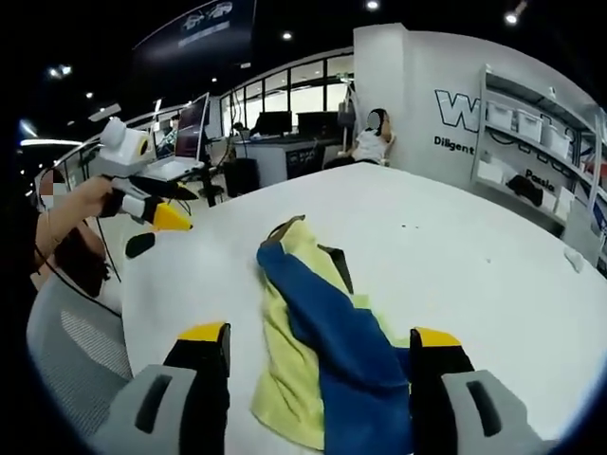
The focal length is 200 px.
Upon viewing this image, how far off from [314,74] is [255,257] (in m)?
4.08

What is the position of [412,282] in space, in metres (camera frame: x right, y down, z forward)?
(0.158, 0.072, 0.290)

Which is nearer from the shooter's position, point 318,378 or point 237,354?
point 318,378

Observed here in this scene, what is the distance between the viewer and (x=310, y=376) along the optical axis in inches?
6.62

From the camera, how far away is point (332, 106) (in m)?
3.03

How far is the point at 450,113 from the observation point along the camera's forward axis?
160.4 centimetres

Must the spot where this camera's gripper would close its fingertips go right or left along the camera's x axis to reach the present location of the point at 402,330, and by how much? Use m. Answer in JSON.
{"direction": "right", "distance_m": 0.101}

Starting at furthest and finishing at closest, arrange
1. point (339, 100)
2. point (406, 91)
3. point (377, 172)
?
point (339, 100), point (406, 91), point (377, 172)

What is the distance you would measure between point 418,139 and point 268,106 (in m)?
3.65

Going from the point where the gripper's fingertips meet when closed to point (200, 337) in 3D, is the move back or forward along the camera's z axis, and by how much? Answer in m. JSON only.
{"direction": "back", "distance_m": 0.049}

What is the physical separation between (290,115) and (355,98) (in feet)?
3.35

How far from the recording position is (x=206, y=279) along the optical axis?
30.0 cm

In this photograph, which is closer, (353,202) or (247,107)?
(353,202)

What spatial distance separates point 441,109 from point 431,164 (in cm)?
74.6

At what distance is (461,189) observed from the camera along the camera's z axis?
190.2cm

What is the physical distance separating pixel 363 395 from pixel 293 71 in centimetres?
474.5

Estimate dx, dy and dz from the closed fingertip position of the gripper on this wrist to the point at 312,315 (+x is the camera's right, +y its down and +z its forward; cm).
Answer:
(-1.3, 2.8, 7.5)

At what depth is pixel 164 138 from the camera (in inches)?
122.40

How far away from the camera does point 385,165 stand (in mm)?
1898

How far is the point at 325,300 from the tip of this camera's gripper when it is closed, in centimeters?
9.4

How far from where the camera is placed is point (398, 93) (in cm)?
174.3

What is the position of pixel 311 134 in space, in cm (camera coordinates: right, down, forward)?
(-3.9, -152.2, 267.1)

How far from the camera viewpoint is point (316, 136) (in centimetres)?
233.0

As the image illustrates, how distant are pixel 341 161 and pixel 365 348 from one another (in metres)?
2.21

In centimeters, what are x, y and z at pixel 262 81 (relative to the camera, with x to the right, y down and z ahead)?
(-129.9, -391.2, 374.6)

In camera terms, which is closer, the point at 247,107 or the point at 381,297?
the point at 381,297

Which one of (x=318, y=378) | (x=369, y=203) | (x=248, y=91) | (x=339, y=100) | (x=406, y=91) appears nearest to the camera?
(x=318, y=378)
